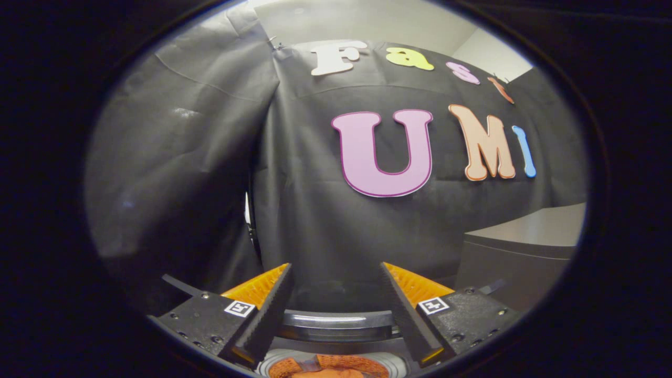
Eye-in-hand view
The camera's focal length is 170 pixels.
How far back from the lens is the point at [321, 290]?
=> 50.4 cm
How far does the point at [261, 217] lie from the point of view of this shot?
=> 40.7 cm
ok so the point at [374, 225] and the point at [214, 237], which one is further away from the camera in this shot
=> The point at [374, 225]
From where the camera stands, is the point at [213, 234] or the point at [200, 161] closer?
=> The point at [200, 161]
